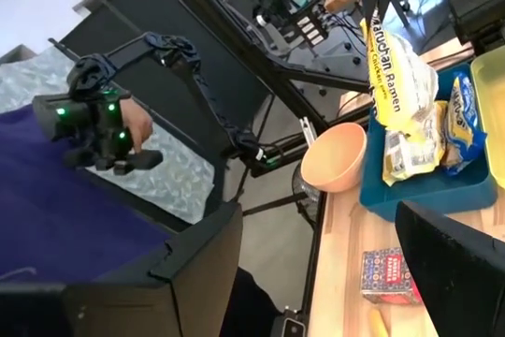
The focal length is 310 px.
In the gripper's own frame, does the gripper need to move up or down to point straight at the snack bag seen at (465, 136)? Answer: down
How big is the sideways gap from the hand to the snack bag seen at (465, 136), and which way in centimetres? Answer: 22.2 right
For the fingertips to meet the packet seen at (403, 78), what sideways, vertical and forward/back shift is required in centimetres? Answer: 8.5 right, 3.4 up, 18.9 forward
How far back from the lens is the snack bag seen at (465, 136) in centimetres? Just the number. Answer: 41.9
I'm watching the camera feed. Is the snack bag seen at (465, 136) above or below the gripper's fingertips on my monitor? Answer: above
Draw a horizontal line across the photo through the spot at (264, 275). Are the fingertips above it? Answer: yes
